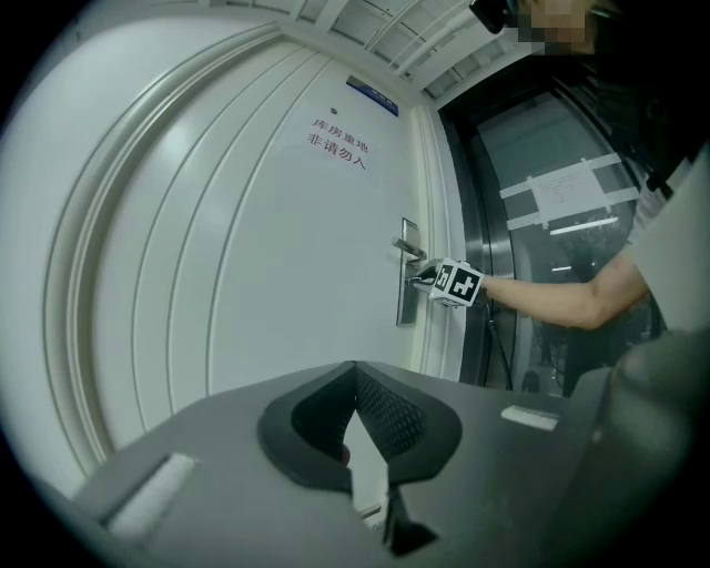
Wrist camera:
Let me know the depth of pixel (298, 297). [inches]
About 12.8 inches.
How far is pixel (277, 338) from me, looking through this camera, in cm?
29.6 centimeters, roughly.
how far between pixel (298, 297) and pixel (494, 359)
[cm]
It's about 80.5 centimeters.
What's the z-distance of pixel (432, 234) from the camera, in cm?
Pixel (432, 234) sits about 52.8 centimeters away.
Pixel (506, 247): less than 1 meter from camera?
Yes
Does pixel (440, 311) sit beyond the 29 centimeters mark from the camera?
Yes
